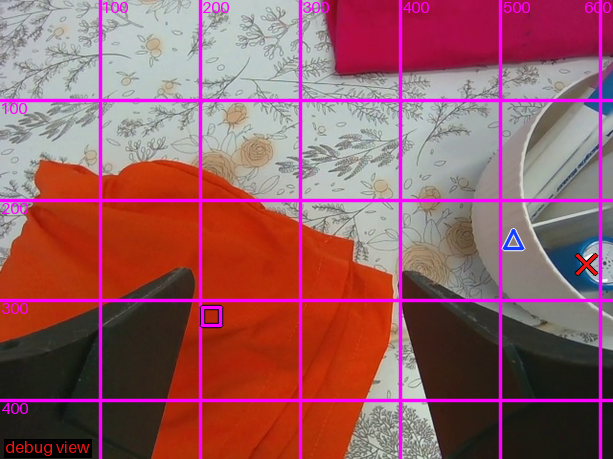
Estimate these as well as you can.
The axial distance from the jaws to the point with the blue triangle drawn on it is 4.5 centimetres.
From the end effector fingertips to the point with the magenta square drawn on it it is 10.7 centimetres.
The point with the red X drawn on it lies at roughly 18.6 centimetres from the camera.
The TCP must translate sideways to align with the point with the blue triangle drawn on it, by 11.7 centimetres to the right.
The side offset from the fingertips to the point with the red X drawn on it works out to 14.6 centimetres to the right.
